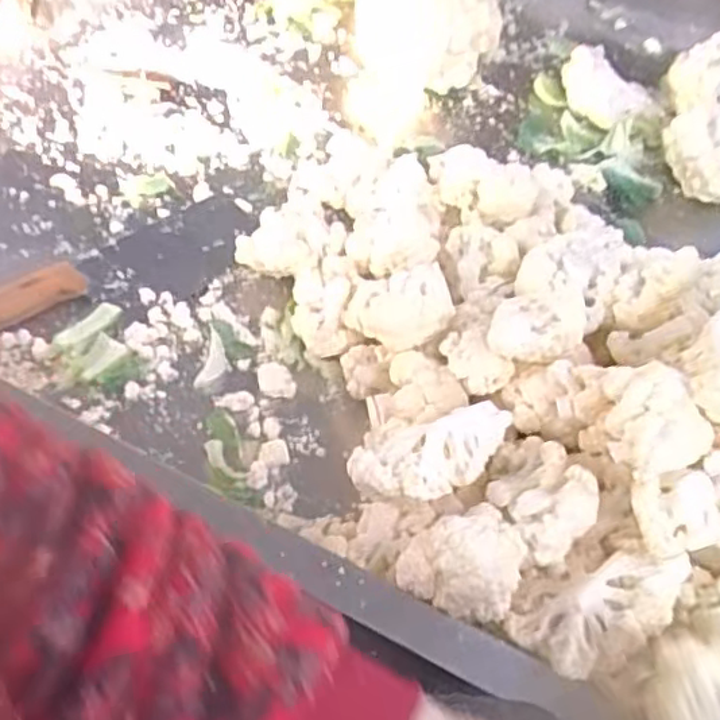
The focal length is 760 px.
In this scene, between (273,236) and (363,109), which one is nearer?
(273,236)

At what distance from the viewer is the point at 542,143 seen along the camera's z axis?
36.53 inches

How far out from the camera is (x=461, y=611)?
45.7cm

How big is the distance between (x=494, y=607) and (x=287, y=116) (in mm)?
641

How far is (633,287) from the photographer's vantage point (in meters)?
0.598

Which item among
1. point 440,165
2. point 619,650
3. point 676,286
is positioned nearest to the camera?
point 619,650

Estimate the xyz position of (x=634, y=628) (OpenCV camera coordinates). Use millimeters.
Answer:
(159, 156, 440)

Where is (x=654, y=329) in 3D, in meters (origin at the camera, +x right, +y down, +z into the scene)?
(0.223, -0.023, 0.575)

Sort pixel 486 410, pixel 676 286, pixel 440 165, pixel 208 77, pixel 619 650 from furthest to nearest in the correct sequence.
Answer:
pixel 208 77 → pixel 440 165 → pixel 676 286 → pixel 486 410 → pixel 619 650

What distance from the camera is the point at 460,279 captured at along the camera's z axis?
667 mm

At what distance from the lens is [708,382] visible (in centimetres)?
45.2

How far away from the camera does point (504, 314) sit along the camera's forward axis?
0.567m

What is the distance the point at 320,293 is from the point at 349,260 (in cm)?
4.8

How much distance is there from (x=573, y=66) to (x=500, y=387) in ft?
1.944

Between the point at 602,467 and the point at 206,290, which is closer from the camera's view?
the point at 602,467

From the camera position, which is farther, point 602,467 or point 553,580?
point 602,467

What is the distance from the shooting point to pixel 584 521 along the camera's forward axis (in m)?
0.469

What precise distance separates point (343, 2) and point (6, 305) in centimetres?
72.5

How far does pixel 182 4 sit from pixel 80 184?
1.339ft

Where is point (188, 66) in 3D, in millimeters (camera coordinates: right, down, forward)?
(-211, -360, 930)

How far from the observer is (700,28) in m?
1.151

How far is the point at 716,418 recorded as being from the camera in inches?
18.51

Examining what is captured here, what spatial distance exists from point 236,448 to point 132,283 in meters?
0.198
